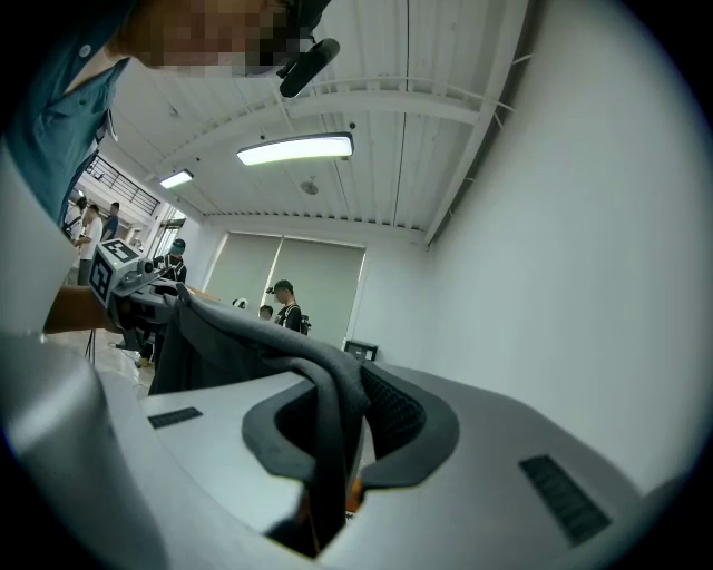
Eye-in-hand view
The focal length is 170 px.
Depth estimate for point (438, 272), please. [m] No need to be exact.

2.2

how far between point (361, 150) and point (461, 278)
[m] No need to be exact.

1.6

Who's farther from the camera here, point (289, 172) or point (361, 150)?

point (289, 172)

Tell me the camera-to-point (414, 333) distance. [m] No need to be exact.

2.2

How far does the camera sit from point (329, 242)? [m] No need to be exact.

2.9

